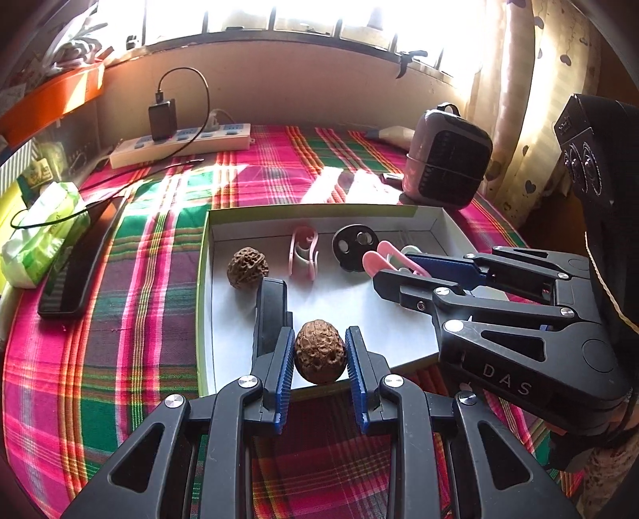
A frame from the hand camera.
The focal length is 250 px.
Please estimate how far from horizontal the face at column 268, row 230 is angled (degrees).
84

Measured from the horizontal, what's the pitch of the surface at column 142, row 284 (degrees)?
0

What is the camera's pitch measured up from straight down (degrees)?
44

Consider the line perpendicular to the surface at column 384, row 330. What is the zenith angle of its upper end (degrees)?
1

